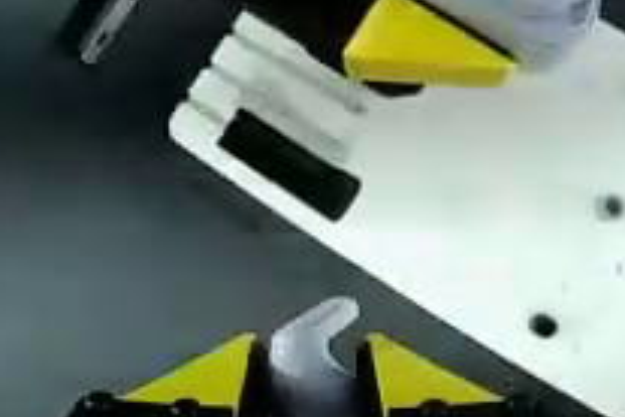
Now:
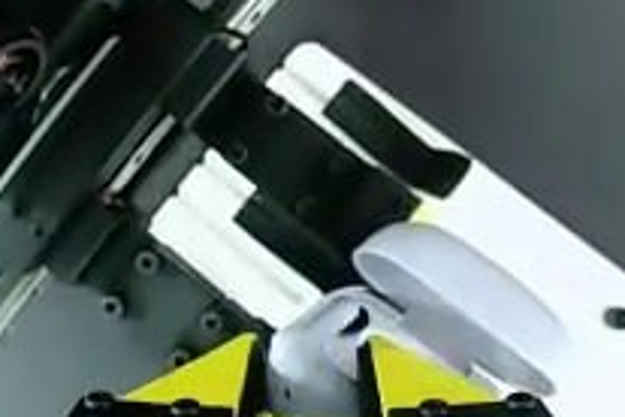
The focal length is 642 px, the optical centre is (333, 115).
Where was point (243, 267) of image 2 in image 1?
[302, 86]
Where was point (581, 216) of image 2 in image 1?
[613, 10]
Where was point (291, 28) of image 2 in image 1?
out of view
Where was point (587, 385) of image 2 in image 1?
out of view
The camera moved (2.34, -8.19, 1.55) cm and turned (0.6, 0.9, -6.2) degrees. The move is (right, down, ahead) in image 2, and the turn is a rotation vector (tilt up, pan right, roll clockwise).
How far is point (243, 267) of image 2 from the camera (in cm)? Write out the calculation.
Same point in image 1: (302, 86)
Lens distortion: small
Corrected for the turn = (302, 86) rotated by (-0.6, -0.9, 6.2) degrees = (295, 89)
Disparity in y = 89 - 267 = -178 px
Pixels from centre = 89 - 115 = -26 px
Depth = (focal length * move down - pixels from centre * move ahead) / disparity = (642 * (-8.19) - (-26) * 1.55) / (-178) = (-5257.98 - (-40.3)) / (-178) = -5217.68 / (-178) = 29.3 cm
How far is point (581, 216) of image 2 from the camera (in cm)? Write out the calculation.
Same point in image 1: (613, 10)
Lens distortion: too large to triangulate
Depth: about 28.5 cm
